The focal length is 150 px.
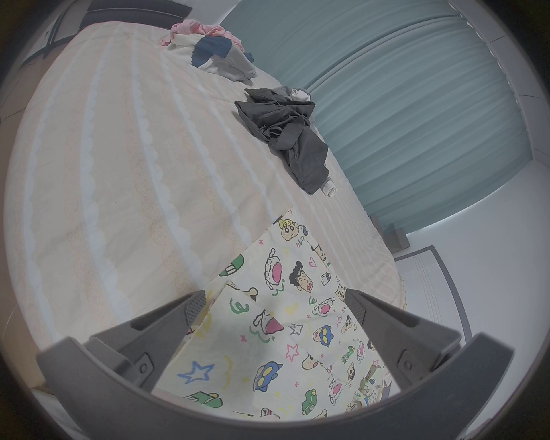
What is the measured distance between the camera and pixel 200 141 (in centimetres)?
20.5

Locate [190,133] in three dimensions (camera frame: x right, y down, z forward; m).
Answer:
(-0.132, -0.135, 0.195)

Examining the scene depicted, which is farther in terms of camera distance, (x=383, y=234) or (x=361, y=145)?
(x=383, y=234)

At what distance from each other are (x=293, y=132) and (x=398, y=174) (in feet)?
4.379

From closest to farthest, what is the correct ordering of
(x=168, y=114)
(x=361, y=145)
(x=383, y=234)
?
(x=168, y=114) → (x=361, y=145) → (x=383, y=234)

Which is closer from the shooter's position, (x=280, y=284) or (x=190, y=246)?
(x=190, y=246)

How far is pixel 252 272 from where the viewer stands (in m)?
0.178

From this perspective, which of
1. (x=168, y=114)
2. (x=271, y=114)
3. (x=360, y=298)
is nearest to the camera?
(x=360, y=298)

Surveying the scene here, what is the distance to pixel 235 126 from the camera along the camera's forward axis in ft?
0.942

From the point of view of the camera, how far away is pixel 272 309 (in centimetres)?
17.5

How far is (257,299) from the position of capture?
16.6 cm

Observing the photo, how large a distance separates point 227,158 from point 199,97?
0.179 metres

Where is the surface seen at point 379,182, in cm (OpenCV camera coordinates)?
(99.2, -35.2, 120.8)

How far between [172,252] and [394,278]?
2.828 ft

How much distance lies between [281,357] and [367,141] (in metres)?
1.513

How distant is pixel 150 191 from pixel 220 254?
0.105m

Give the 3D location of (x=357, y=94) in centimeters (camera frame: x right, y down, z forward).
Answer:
(70.6, -106.8, 92.1)

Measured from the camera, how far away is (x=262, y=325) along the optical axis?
14.0 cm

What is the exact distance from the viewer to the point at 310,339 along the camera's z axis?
192 mm

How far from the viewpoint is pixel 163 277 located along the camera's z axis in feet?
0.365

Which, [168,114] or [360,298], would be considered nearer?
[360,298]

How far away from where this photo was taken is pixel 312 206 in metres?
0.386

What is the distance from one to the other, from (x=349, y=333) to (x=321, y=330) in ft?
0.425
